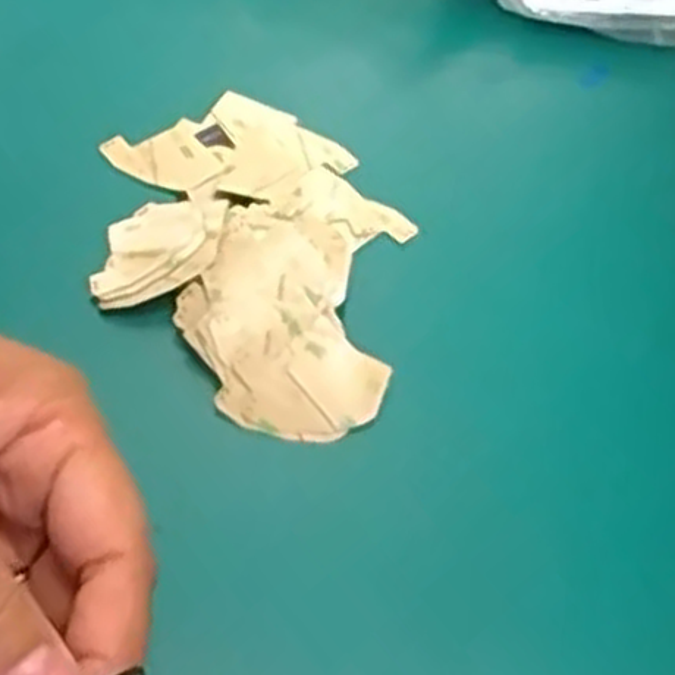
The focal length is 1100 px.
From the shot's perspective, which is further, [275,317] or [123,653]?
[275,317]

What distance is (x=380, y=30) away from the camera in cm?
44.1

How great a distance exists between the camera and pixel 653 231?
15.40 inches

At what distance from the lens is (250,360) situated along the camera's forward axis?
33.4 centimetres

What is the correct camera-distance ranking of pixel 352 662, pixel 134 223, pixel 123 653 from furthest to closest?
pixel 134 223 > pixel 352 662 > pixel 123 653

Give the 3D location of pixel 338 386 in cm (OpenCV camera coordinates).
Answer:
(0.0, 1.4, 33.7)

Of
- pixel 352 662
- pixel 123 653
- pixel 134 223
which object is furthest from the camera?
pixel 134 223

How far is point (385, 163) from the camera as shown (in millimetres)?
401

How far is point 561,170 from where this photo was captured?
403mm

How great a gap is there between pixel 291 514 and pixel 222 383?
4.5cm

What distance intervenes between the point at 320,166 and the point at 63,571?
0.651ft

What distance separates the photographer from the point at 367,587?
33.5 cm

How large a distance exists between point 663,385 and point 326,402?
10.4 centimetres

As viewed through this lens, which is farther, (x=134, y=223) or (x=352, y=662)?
(x=134, y=223)

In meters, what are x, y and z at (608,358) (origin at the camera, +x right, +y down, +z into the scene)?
(0.083, 0.005, 0.358)

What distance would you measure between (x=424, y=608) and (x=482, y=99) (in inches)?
7.69

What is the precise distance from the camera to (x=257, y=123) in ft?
1.31

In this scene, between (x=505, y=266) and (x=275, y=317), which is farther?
(x=505, y=266)

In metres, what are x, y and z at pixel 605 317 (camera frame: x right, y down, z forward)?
(0.085, -0.008, 0.368)

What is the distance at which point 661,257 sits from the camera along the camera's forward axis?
38.4cm

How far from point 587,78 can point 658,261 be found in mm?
88

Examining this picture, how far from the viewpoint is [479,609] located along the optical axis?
32.8cm
